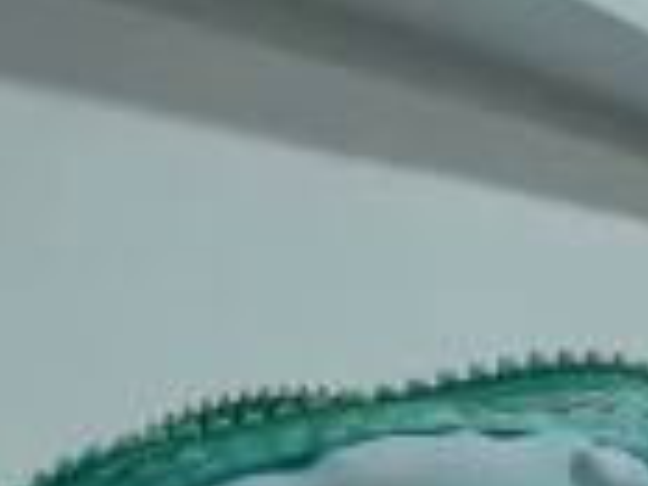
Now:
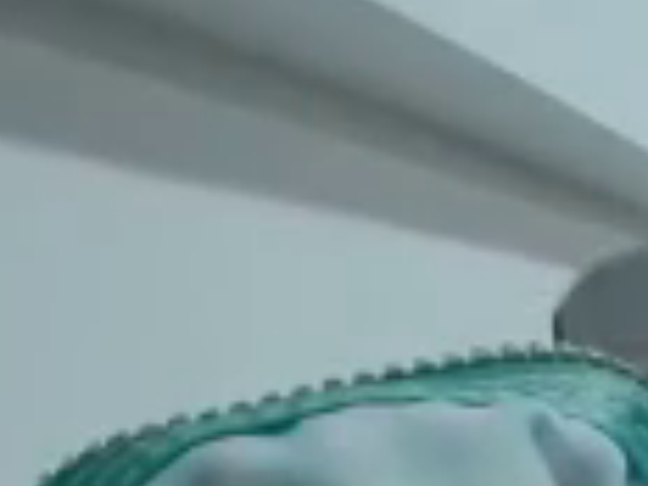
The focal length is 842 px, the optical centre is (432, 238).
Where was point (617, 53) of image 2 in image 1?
out of view
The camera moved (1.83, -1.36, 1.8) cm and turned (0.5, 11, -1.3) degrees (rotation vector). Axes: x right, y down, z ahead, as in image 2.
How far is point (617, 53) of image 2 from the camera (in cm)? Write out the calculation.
In image 1: out of view, so can't triangulate
Estimated depth ~ 134.3 cm
